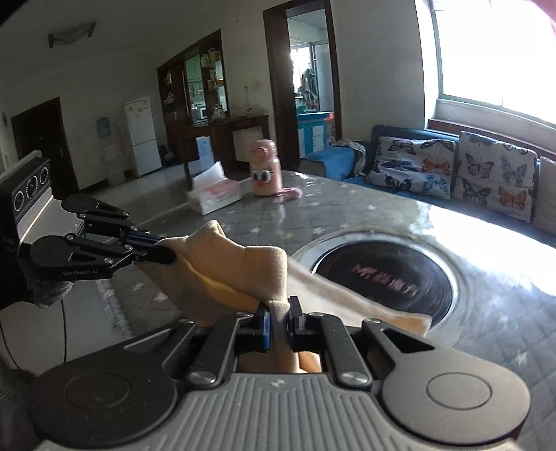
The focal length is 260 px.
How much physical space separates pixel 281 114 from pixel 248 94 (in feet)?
1.828

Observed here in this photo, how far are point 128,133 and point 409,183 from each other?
4.497 metres

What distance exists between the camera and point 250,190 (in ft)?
2.526

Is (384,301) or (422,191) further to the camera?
(422,191)

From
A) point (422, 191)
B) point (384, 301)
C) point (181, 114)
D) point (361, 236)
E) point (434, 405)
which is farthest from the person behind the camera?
point (181, 114)

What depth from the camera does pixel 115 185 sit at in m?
3.990

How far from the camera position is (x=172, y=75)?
378.9 cm

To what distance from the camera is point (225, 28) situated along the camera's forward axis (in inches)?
97.40

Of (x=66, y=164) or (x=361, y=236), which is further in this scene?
(x=66, y=164)

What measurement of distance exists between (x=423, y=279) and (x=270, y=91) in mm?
2817

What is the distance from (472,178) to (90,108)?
546.7 centimetres

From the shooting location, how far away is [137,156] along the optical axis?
393.5cm

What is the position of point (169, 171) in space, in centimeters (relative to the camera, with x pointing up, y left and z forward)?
(125.9, 196.1, 425.5)

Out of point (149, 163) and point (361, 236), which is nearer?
point (361, 236)

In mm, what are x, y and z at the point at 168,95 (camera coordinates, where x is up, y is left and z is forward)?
(2797, 2103, 4056)

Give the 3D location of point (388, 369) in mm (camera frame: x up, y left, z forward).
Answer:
(-36, -31, 61)

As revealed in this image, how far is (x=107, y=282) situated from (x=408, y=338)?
51.9cm

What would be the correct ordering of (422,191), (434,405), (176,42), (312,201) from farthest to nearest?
(176,42) > (422,191) > (312,201) > (434,405)

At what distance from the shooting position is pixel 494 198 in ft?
3.945

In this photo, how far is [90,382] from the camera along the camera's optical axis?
0.144ft

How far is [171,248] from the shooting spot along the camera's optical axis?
230 mm

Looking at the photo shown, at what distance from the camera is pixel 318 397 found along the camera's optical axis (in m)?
0.049

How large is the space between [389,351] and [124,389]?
0.071 meters
